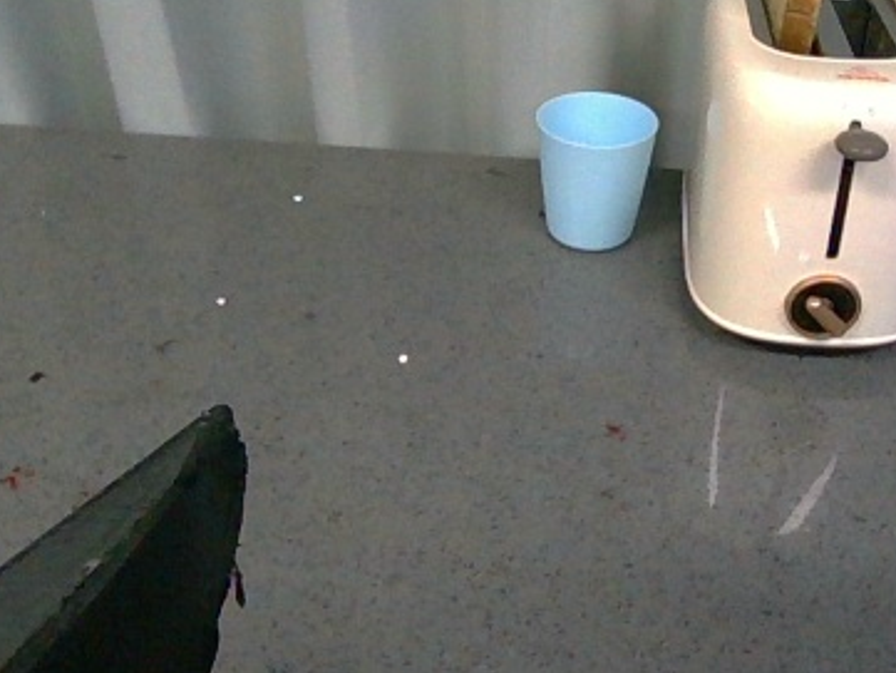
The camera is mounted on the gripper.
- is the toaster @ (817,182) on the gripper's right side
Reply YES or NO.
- YES
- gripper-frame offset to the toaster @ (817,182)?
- right: 12.1 cm, then down: 15.7 cm, then forward: 36.8 cm
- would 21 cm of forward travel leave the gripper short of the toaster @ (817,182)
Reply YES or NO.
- YES
